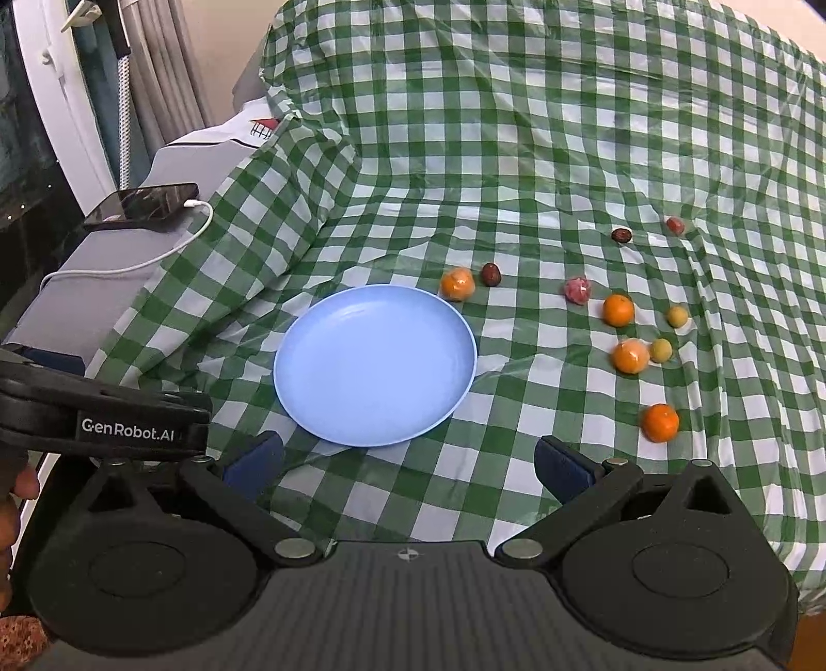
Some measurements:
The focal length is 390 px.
1. If the plate at (377, 364) stays put, which way does the pink fruit at (577, 287) go to reach it, right or left?
left
2. Direction check: does moving the small orange at (661, 420) to the checked cloth at (440, 136) mean going left or right in the image?
left
3. Which way does the phone need to move, left or right, to be horizontally centred in the photo?
right
4. Does the width of the plate at (377, 364) exceed 44 centimetres?
No.
5. With the checked cloth at (440, 136) as the fixed target, is the pink fruit at (577, 287) moved down or up in the image?
up
6. To reach the small orange at (661, 420) in this image, which way should the checked cloth at (440, 136) go vertically?
down
7. If you start at the plate at (377, 364) and move toward the phone in the picture, do you go down or up?
up
8. Measured from the camera, is the checked cloth at (440, 136) farther or closer than the small orange at (661, 420)?
farther
